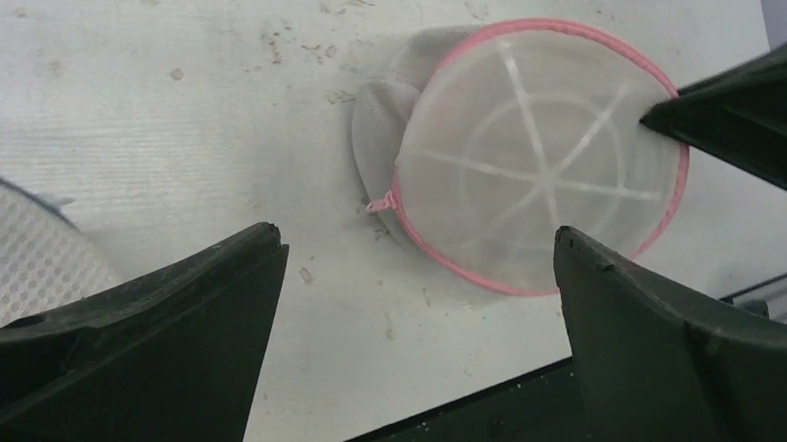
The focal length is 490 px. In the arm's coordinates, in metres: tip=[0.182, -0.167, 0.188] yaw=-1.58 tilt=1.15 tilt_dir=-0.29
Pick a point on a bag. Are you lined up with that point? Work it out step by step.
Bag: pixel (536, 157)
Where the gripper would land if lowered straight down: (275, 250)
Offset right in the image ≈ 0.097 m
Offset up in the image ≈ 0.046 m
Image right, in the arm's axes = (cos(yaw), sin(yaw)) = (cos(-1.58), sin(-1.58)) = (-0.009, -1.000)
Image up, in the arm's axes = (-sin(yaw), cos(yaw)) = (1.000, -0.009)
Move = offset right * image right + offset up * image up = 0.097 * (-0.009, -1.000) + 0.046 * (1.000, -0.009) = (0.045, -0.097) m
Goal = tip + move = (0.182, -0.167) + (0.045, -0.097) = (0.227, -0.264) m
Length of the move = sqrt(0.045^2 + (-0.097)^2) = 0.107 m
Lined up (within 0.02 m)? 0.107 >= 0.02, so no
